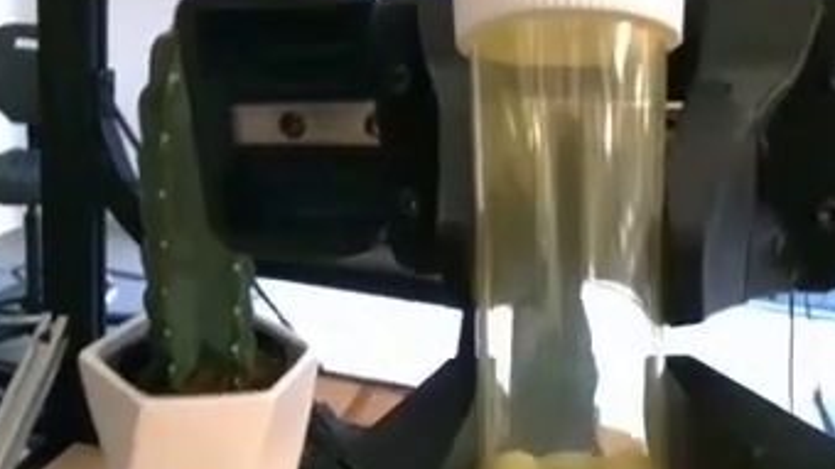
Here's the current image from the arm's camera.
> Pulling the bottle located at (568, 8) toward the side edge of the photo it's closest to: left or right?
Right.
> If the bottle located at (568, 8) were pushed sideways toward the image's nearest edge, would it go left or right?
Right.
